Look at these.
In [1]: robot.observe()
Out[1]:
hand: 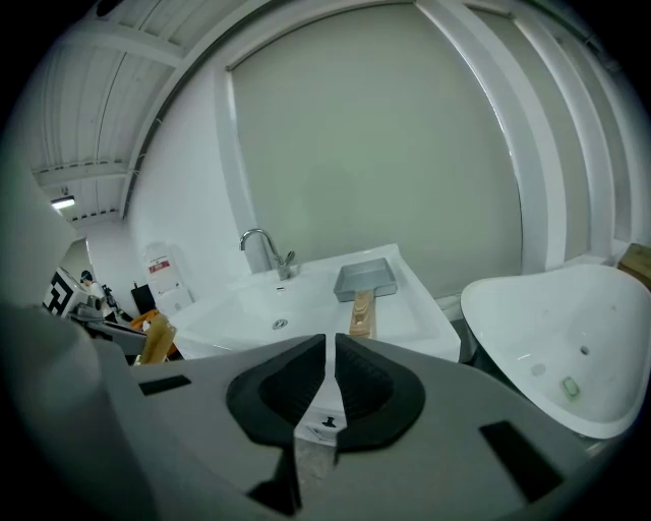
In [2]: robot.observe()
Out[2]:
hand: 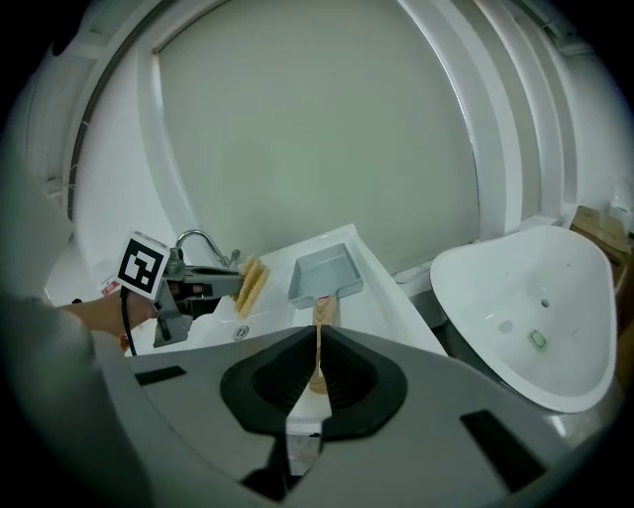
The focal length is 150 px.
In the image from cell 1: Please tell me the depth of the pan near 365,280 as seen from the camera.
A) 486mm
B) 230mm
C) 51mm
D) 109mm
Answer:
A) 486mm
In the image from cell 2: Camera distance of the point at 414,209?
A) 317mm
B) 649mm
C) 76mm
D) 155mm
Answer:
B) 649mm
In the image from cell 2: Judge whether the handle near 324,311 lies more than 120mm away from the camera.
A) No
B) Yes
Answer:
B) Yes
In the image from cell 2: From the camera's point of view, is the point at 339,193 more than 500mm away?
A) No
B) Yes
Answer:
B) Yes
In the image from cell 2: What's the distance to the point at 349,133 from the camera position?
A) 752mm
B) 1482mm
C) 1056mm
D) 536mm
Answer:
D) 536mm
